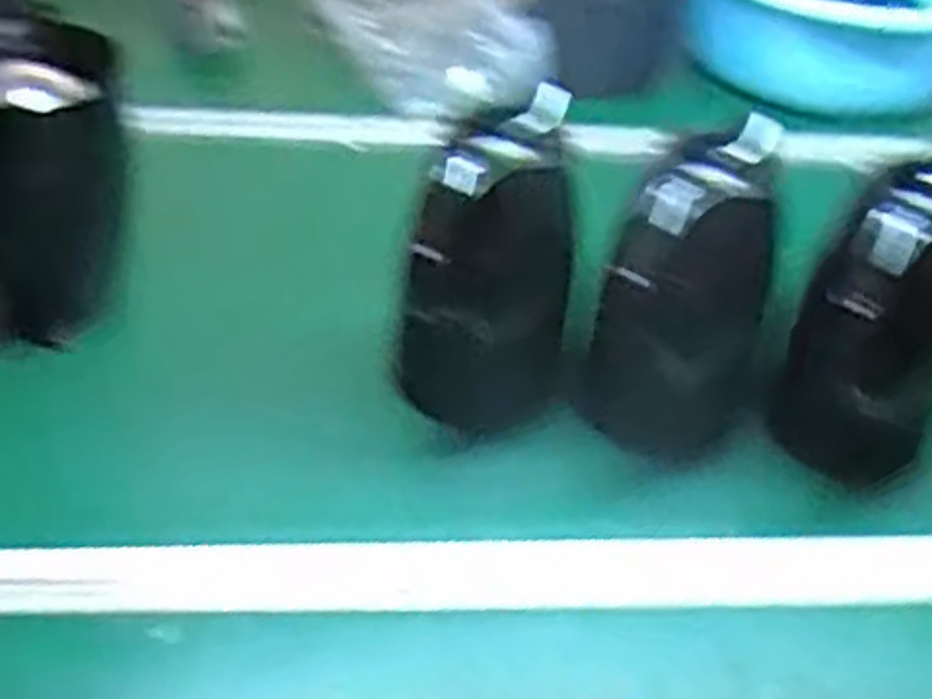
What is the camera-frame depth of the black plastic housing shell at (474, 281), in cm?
81.3
